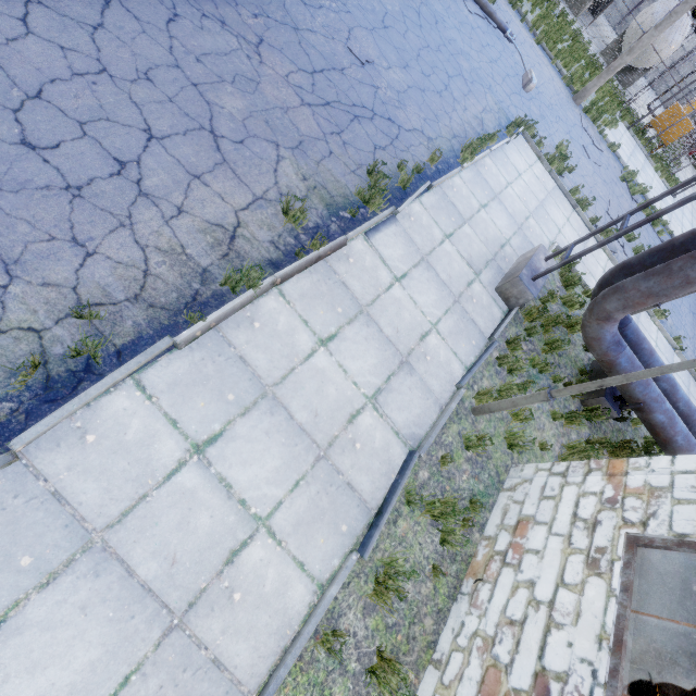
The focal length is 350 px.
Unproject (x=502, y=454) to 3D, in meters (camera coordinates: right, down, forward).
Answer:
(2.60, 1.78, 5.84)

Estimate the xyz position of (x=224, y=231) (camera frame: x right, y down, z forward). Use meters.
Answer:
(-1.60, -1.51, 4.50)

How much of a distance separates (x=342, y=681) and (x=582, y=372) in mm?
7591

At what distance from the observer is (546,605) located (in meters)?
3.71

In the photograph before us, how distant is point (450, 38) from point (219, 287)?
39.1 ft

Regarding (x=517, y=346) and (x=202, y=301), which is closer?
(x=202, y=301)

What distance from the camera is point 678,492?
148 inches

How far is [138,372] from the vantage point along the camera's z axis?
3486 mm

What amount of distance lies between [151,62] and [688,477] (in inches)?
331

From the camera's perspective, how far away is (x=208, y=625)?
312 centimetres

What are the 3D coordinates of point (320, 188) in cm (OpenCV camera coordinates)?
(-45, -259, 566)

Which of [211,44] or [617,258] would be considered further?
[617,258]

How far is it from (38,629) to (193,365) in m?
2.33

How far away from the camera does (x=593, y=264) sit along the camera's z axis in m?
10.7

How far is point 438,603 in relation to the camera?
4.36m

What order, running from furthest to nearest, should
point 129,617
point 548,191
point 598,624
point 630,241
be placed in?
point 630,241
point 548,191
point 598,624
point 129,617

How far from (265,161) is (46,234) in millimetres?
3023

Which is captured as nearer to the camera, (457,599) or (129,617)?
(129,617)

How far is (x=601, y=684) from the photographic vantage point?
291 cm

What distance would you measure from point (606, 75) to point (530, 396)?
18.0 m

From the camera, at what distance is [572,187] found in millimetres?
12031

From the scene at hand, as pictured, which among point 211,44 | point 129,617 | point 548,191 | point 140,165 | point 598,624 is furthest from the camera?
point 548,191

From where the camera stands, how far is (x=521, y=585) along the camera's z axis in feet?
13.3
